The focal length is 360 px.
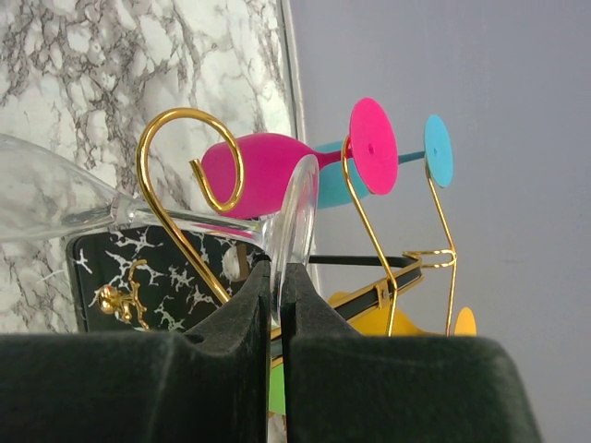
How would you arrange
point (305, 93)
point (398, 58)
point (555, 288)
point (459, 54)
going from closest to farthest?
point (555, 288)
point (459, 54)
point (398, 58)
point (305, 93)

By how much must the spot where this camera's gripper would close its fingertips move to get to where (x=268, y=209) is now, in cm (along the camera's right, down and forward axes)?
(-2.0, -3.1, 18.9)

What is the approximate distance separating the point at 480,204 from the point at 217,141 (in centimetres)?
38.9

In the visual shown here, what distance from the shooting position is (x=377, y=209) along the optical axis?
0.62 meters

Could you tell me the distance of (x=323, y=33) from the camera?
645mm

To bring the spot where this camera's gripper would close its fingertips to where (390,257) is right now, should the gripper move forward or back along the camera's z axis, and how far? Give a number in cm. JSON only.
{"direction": "forward", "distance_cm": 25.6}

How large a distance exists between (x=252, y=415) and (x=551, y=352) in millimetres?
562

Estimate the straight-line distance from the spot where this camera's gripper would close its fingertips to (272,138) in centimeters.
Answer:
20.3

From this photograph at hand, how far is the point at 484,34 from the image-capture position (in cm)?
49.0

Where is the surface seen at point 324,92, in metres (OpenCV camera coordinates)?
(0.050, -0.236, 0.658)

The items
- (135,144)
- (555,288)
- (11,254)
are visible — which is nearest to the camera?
(11,254)

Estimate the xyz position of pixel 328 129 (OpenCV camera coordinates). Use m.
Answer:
(0.057, -0.170, 0.662)

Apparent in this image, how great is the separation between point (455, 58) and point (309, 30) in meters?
0.28

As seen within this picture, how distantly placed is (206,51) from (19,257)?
14.01 inches

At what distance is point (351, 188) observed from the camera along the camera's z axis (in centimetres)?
25.9

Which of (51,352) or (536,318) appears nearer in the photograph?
(51,352)

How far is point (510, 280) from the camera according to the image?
0.51m

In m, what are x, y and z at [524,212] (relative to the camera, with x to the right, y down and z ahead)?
(0.307, -0.014, 0.486)

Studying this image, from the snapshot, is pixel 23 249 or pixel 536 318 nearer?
pixel 23 249

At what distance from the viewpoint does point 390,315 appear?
29.1cm

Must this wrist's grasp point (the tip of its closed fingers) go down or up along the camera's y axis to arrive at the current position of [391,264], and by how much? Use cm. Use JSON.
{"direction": "down", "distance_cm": 2.7}

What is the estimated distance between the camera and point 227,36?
21.59 inches

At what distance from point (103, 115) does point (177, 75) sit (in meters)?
0.12

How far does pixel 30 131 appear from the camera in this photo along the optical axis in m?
0.35

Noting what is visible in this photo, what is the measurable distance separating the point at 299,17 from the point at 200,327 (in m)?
0.71

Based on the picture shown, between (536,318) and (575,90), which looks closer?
(575,90)

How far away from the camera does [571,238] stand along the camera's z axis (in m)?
0.46
